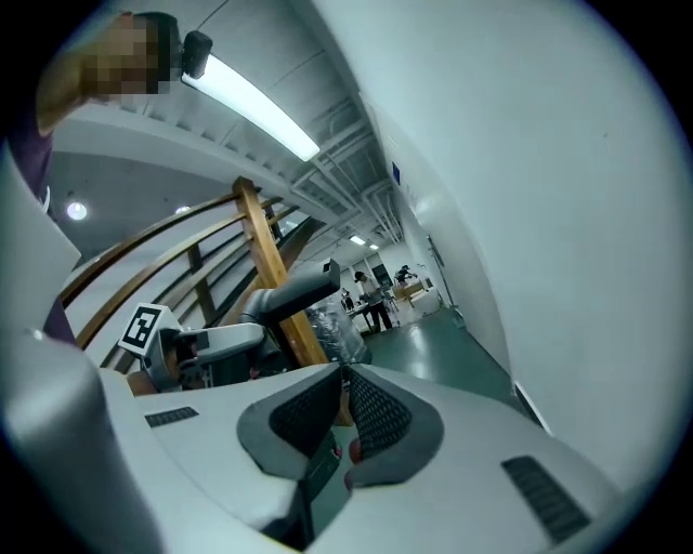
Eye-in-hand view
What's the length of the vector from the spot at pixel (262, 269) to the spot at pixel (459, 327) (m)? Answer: Estimated: 2.234 m.
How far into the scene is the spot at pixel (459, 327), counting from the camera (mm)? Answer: That's 1742 mm.
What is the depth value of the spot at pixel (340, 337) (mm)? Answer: 1767 mm, roughly.
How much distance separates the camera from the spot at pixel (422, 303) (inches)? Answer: 144.5 in from the camera.
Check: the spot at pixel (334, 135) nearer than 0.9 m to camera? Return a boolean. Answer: False
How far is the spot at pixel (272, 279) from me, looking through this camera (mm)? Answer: About 1163 mm.
